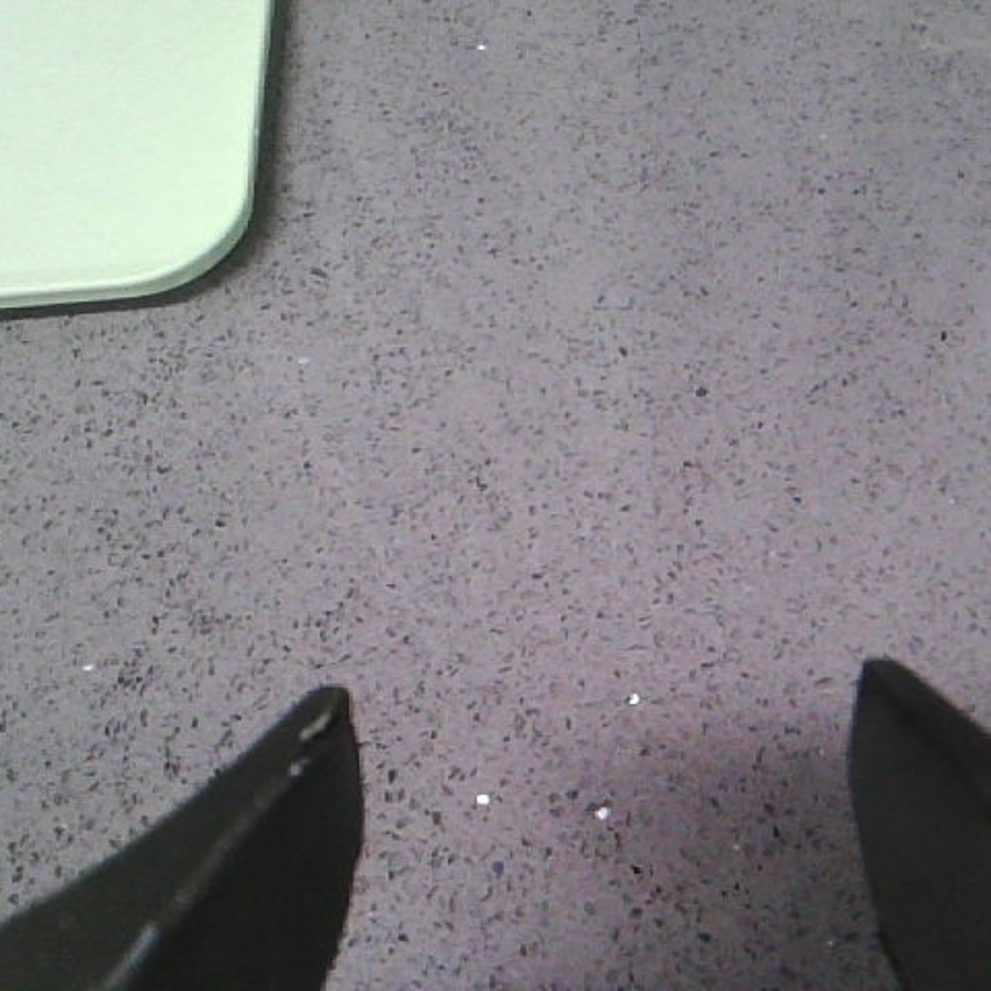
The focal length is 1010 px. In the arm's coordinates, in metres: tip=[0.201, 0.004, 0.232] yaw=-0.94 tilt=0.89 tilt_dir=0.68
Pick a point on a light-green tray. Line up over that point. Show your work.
Light-green tray: pixel (98, 118)
Spot straight below the gripper: (661, 907)
Error right in the picture ≈ -0.180 m
Error up in the picture ≈ 0.253 m
Picture right, in the arm's axes = (cos(yaw), sin(yaw)) = (cos(-0.94), sin(-0.94)) = (0.590, -0.808)
Picture up, in the arm's axes = (-sin(yaw), cos(yaw)) = (0.808, 0.590)
Move = error right × picture right + error up × picture up = -0.180 × (0.590, -0.808) + 0.253 × (0.808, 0.590) = (0.098, 0.295) m
Goal = tip + move = (0.201, 0.004) + (0.098, 0.295) = (0.299, 0.299) m
Length of the move = √(0.098² + 0.295²) = 0.311 m
Lined up already (within 0.02 m)? 0.311 ≥ 0.02, so no
